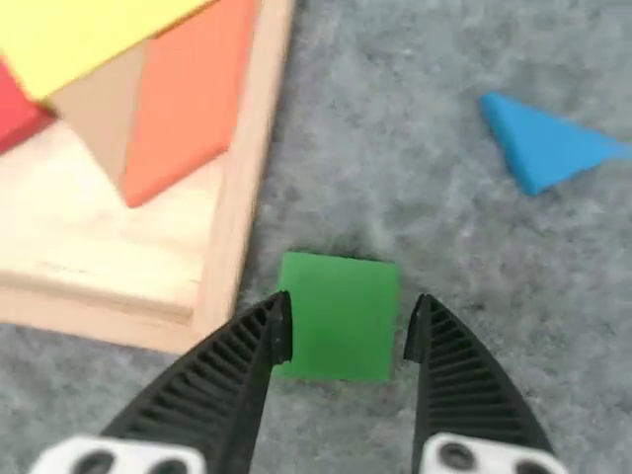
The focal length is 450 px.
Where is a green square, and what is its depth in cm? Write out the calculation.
Position in the image: (339, 317)
Endpoints: (334, 379), (339, 257)
Apparent span = √((339 - 334)² + (379 - 257)²) = 122 px
Real span ≈ 3.6 cm
Depth = focal length · real span / apparent span = 450 · 3.6 / 122 = 13.3 cm
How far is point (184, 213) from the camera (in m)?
0.138
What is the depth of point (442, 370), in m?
0.097
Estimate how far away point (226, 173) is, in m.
0.135
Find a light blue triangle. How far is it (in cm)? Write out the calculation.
Position in the image: (543, 146)
Endpoints: (530, 194), (559, 117)
Apparent span = √((559 - 530)² + (194 - 117)²) = 82 px
Real span ≈ 2.6 cm
Depth = focal length · real span / apparent span = 450 · 2.6 / 82 = 14.3 cm
